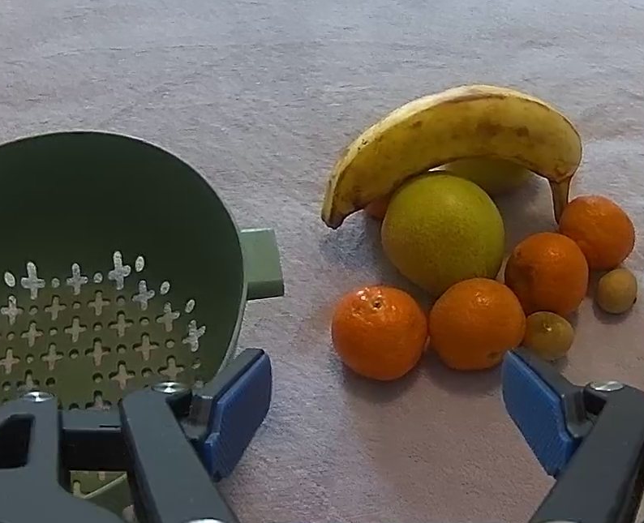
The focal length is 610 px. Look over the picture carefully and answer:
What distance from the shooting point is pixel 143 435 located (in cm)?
8.8

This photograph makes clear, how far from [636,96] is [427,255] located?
271 mm

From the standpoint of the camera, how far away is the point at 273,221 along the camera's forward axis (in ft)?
1.165

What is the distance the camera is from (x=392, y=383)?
293 millimetres

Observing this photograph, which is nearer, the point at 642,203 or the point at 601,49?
the point at 642,203

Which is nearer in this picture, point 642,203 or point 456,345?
point 456,345

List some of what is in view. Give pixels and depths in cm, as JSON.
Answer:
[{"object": "large green-yellow citrus", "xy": [441, 233], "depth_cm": 29.5}, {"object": "banana", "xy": [456, 138], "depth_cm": 30.0}, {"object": "empty green colander", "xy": [42, 276], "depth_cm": 32.4}]

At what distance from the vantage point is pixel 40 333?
12.17 inches

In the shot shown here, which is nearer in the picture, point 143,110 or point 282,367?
point 282,367

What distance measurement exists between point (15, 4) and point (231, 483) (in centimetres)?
53.2

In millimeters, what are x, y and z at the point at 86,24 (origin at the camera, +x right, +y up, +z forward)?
(-222, 212, 498)

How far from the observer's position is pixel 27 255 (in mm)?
317

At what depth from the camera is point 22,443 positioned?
0.088 meters

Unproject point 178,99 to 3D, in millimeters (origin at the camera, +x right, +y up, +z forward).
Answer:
(-107, 117, 425)

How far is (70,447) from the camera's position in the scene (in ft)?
0.301

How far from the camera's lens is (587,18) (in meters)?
0.503

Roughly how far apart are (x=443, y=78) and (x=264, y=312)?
9.34 inches

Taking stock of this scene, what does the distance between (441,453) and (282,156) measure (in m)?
0.214
